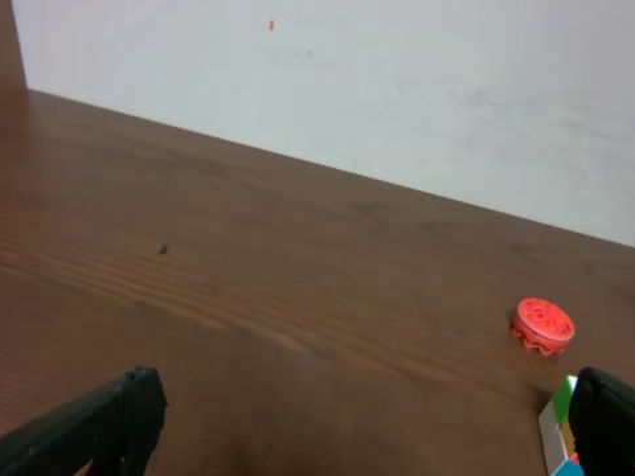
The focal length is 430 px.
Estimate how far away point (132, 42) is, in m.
0.560
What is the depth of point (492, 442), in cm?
29.1
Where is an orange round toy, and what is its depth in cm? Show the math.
Pixel: (544, 325)
Edge pixels: (517, 317), (570, 336)
Span in pixels = √((570 − 517)² + (336 − 317)²) = 56 px
Physical span ≈ 4.7 cm
Distance from the camera = focal length × physical span / span in pixels = 430 × 4.7 / 56 = 36.1 cm
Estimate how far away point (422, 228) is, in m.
0.524
